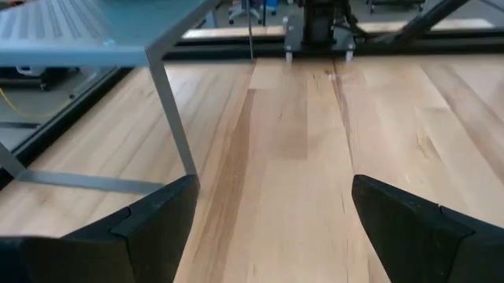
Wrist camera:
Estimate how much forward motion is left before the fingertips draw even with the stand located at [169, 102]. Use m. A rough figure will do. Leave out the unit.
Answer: 0.09
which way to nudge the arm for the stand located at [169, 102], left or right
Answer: left
